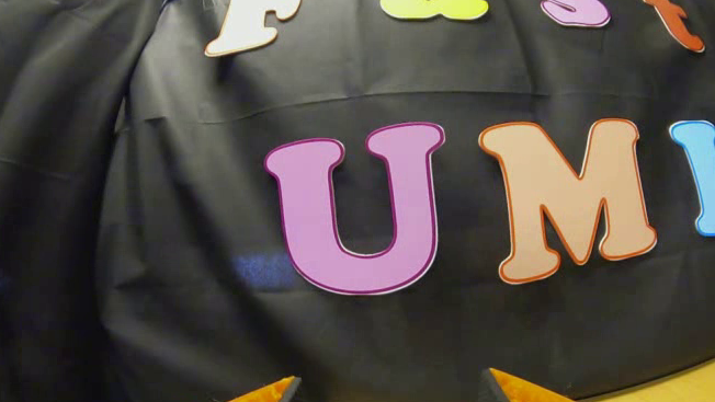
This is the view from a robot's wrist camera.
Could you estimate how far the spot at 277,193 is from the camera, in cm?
65.5 cm from the camera.
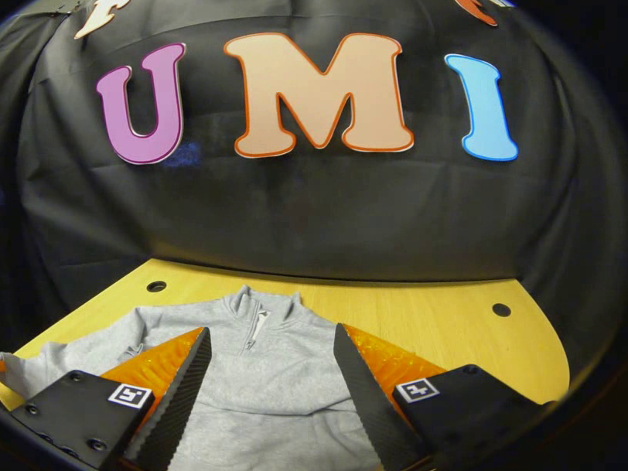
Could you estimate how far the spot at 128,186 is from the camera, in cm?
50.6 cm from the camera.
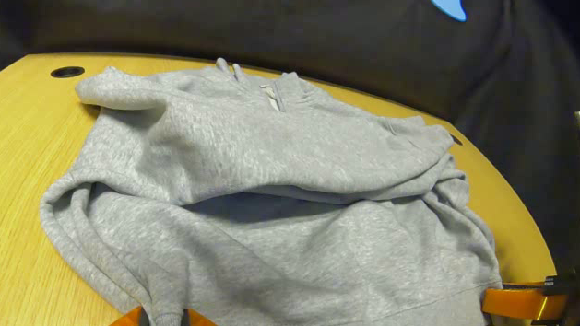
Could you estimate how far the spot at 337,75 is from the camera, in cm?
62.6 cm from the camera.
